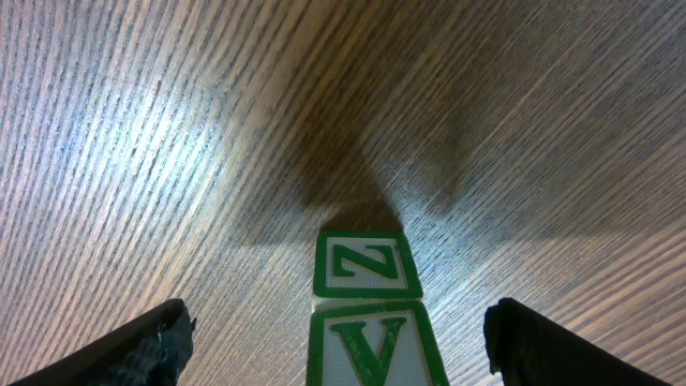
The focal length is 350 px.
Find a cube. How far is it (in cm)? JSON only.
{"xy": [372, 341], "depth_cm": 8.2}
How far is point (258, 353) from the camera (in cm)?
15.0
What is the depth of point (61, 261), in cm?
12.4
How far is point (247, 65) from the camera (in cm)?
9.2
